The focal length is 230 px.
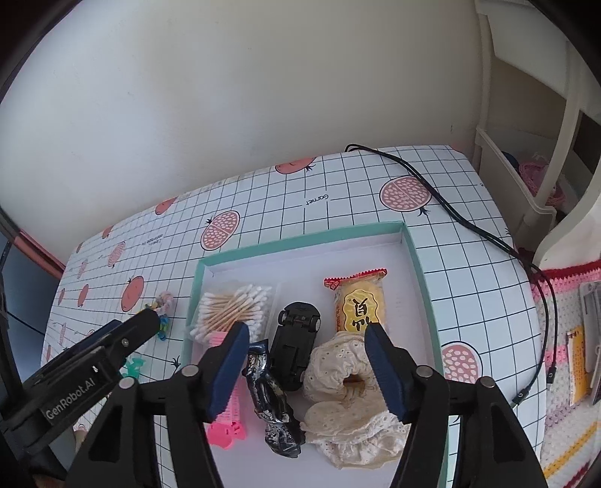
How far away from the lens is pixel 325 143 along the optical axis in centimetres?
39.4

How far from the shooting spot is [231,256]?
253 millimetres

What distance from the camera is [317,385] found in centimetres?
14.3

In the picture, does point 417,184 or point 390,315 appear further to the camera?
point 417,184

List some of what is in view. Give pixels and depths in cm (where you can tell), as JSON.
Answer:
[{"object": "black cable", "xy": [469, 225]}, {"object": "black toy car", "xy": [296, 345], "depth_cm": 17.7}, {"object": "cream lace scrunchie", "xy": [349, 379]}, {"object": "yellow snack packet", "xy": [360, 304], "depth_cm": 17.9}]

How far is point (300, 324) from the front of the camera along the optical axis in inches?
7.35

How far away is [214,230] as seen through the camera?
1.055 feet

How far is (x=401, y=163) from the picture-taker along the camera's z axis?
0.280 m

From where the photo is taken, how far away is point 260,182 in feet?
1.137

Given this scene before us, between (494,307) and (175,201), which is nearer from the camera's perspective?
(494,307)

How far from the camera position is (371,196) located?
271 mm

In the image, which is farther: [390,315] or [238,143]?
[238,143]

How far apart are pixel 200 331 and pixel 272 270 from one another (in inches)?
3.90

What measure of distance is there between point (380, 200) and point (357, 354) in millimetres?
193

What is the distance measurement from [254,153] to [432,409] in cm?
47.3

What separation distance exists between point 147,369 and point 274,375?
20.8 centimetres

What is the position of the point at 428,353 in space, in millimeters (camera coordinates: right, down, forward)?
(101, 72, 160)

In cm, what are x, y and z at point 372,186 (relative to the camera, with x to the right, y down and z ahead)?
(8.8, -10.3, 28.0)
